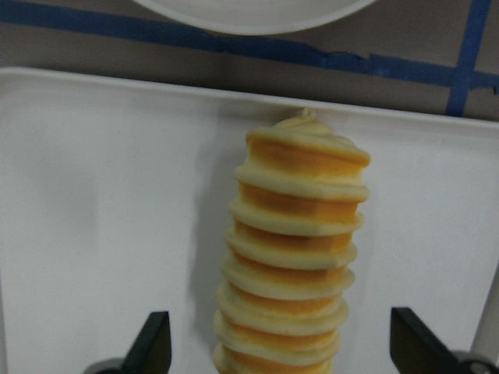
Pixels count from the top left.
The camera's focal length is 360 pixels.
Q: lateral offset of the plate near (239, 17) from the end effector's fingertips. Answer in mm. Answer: Left by 17 mm
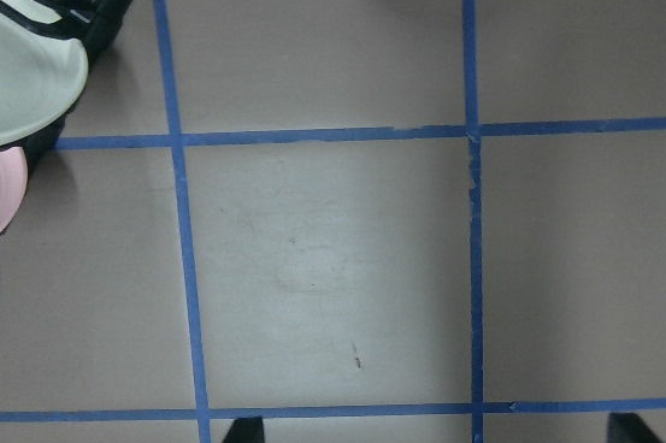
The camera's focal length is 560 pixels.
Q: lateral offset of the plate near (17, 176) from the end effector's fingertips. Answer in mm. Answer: Left by 291 mm
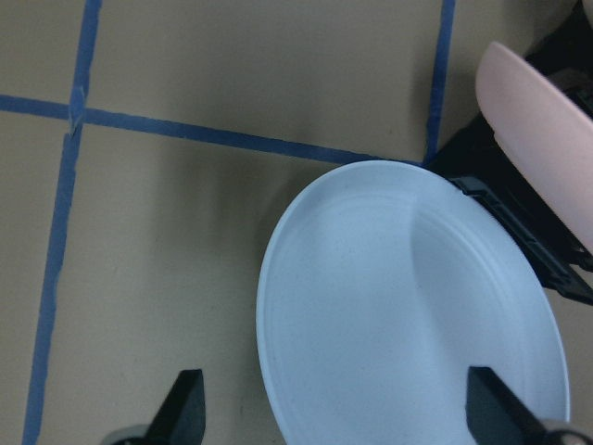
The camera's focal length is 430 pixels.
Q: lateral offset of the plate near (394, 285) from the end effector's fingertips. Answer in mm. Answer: Right by 46 mm
